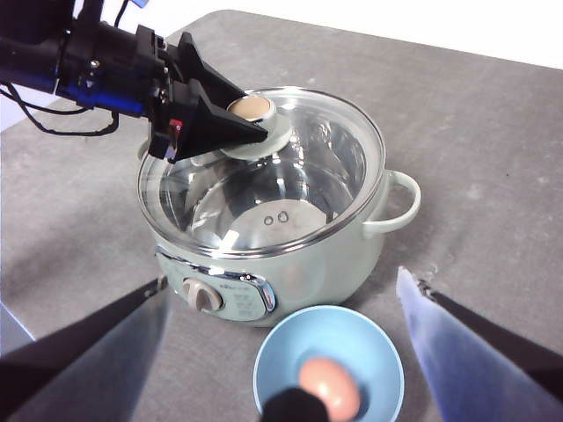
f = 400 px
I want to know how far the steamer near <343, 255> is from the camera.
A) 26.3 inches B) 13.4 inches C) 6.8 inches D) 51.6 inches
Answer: B) 13.4 inches
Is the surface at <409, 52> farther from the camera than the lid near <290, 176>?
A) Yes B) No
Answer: A) Yes
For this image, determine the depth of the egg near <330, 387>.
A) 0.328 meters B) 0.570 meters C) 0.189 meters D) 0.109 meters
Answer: A) 0.328 meters
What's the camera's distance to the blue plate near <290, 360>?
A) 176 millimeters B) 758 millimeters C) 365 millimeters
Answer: C) 365 millimeters
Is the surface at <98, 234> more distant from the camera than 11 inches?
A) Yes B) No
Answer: A) Yes
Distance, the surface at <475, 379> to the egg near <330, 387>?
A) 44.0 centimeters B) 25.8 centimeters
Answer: B) 25.8 centimeters
